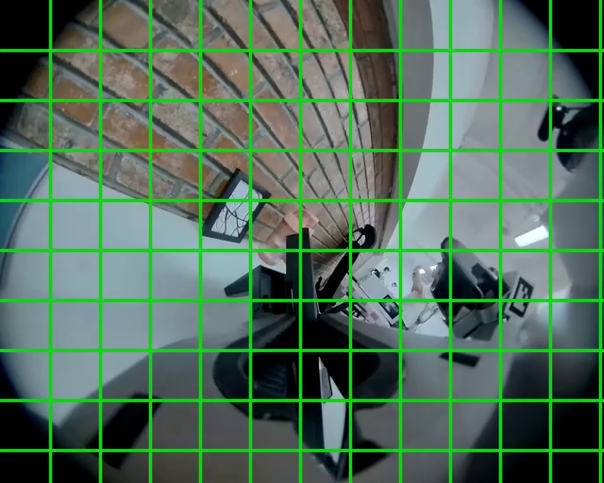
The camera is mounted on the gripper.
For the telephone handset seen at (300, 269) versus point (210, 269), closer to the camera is the telephone handset seen at (300, 269).
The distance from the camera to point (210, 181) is 9 inches.
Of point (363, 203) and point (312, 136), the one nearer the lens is point (312, 136).
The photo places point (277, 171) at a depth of 12 inches.
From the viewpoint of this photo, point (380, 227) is 52 inches away.
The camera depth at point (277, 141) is 10 inches.
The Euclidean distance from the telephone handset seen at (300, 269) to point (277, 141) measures 11 inches.
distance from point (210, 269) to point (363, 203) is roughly 30 inches
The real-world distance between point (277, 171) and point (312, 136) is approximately 5 inches.
